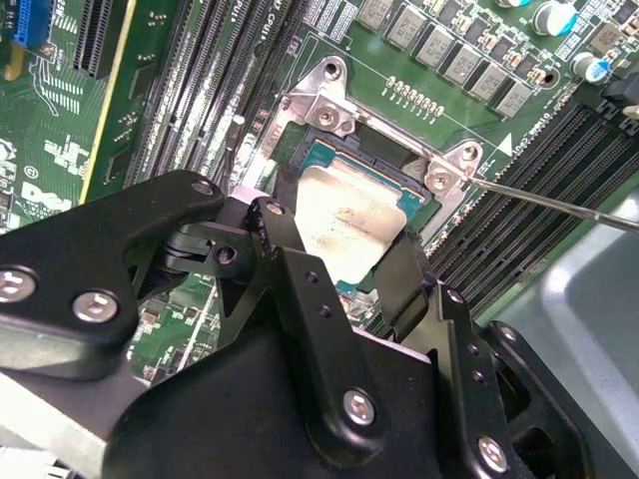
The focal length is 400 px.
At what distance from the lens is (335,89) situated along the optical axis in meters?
0.129

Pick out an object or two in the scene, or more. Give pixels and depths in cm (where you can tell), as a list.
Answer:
- cpu (349, 214): 14.4 cm
- thin metal lever (559, 205)

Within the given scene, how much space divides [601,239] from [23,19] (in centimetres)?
21.1

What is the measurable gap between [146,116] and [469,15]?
108 millimetres

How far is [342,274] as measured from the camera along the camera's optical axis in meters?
0.159

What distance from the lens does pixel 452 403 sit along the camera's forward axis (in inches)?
2.97

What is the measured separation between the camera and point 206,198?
0.103m

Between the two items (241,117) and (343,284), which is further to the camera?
(343,284)

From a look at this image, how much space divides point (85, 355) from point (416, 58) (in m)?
0.116

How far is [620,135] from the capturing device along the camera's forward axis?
13.2cm

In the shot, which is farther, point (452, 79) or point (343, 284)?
point (343, 284)

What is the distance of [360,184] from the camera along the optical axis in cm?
13.9

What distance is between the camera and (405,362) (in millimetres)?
88

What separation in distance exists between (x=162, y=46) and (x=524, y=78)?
0.375 ft

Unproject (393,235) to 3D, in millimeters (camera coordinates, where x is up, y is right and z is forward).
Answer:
(1, 29, 149)

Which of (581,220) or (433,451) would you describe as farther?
(581,220)

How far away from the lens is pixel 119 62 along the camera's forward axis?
0.318 feet

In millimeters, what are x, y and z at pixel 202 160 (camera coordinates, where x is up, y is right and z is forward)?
(28, -42, 144)
